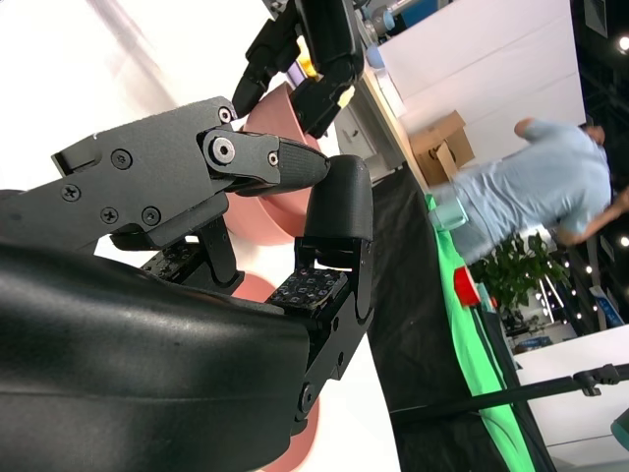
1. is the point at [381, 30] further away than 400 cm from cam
no
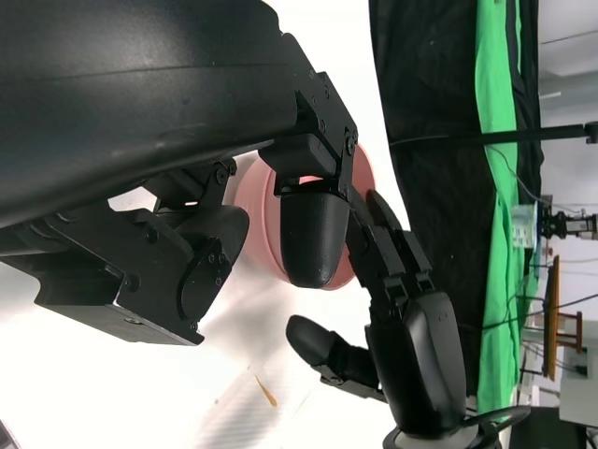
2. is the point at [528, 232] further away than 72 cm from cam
yes
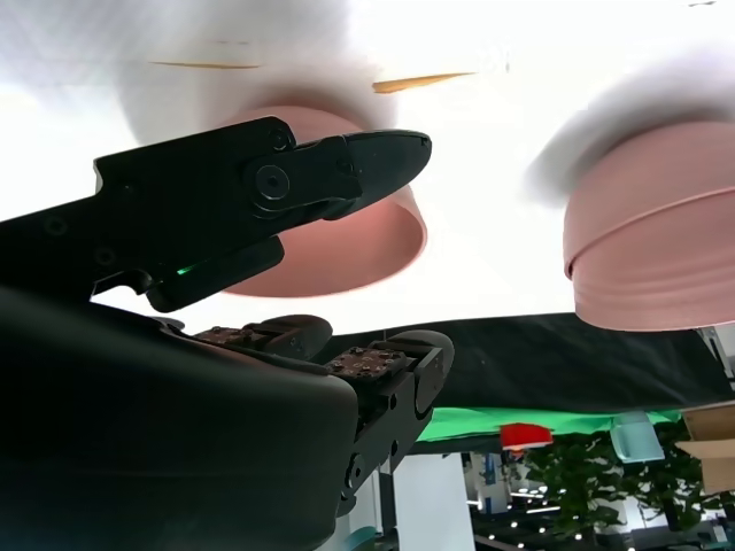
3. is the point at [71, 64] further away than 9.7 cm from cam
yes
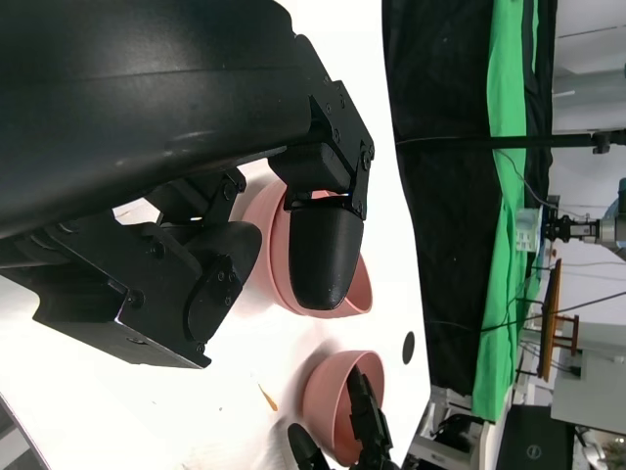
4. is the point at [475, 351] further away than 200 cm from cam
no
